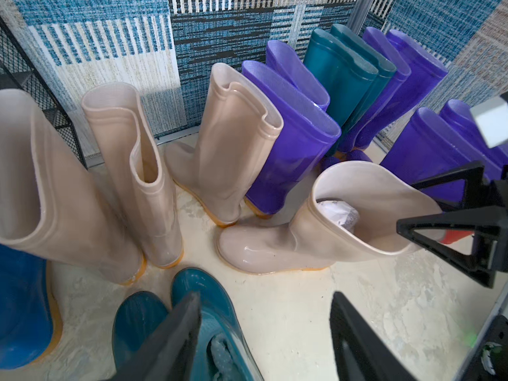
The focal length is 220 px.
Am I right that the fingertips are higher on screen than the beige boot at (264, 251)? no
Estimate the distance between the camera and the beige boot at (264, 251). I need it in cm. 40.5 cm
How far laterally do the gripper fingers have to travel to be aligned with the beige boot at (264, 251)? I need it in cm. left: 0.3 cm
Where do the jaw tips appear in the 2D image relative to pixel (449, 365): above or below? above
